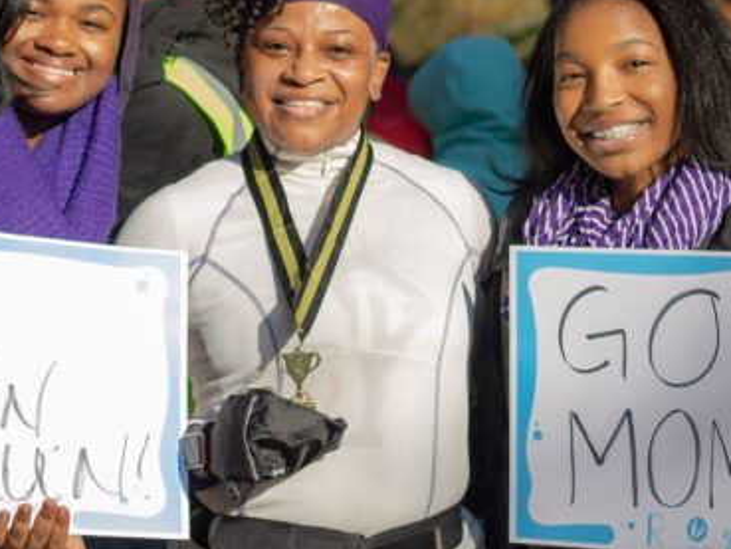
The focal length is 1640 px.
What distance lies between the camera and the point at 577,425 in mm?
2559

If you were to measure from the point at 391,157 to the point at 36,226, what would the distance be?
0.60 meters

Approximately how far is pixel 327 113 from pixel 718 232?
639 mm

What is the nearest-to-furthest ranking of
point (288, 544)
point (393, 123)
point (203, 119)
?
1. point (288, 544)
2. point (203, 119)
3. point (393, 123)

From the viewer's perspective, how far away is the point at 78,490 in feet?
8.23

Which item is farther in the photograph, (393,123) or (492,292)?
(393,123)

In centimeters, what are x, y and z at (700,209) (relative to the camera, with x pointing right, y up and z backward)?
(52, 10, -256)

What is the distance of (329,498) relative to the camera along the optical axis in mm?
2535

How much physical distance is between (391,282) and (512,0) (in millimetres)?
19195

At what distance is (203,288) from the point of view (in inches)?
104

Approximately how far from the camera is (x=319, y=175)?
2.66 meters

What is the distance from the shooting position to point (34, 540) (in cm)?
248

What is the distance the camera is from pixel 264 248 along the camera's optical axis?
2.61 metres

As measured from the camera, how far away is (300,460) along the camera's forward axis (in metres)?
2.39

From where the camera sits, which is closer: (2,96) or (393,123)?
(2,96)

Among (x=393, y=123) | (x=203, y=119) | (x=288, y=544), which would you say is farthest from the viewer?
(x=393, y=123)

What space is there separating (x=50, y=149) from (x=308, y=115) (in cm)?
52

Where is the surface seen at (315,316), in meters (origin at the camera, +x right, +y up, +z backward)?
(-0.08, -0.06, -2.55)

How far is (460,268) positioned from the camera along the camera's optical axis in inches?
105

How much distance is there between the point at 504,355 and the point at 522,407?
119 mm

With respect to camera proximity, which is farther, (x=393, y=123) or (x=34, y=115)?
(x=393, y=123)

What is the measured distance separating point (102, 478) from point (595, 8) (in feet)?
3.54

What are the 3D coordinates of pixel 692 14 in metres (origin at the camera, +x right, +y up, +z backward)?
(0.51, 0.41, -2.61)
